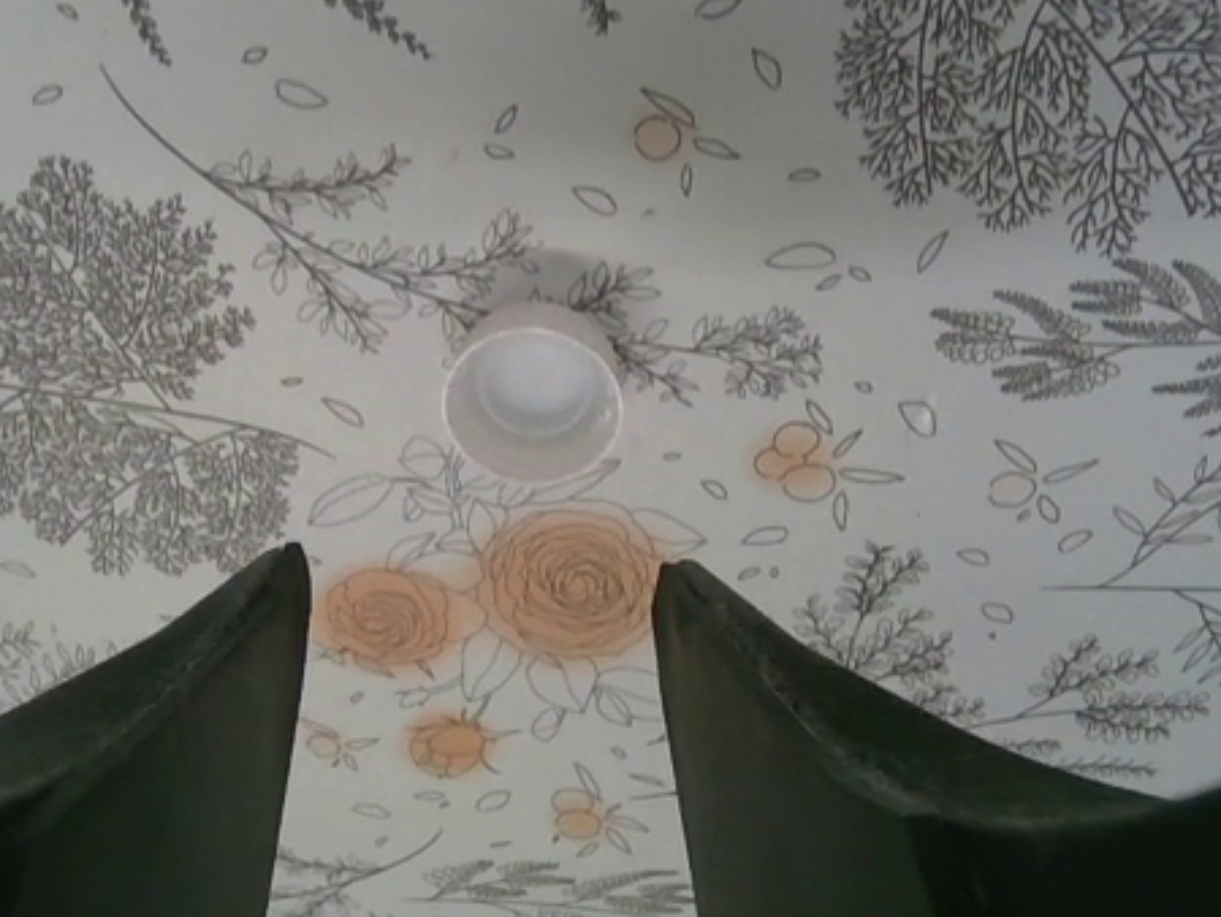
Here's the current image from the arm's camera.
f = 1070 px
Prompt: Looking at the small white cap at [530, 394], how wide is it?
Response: approximately 1.2 inches

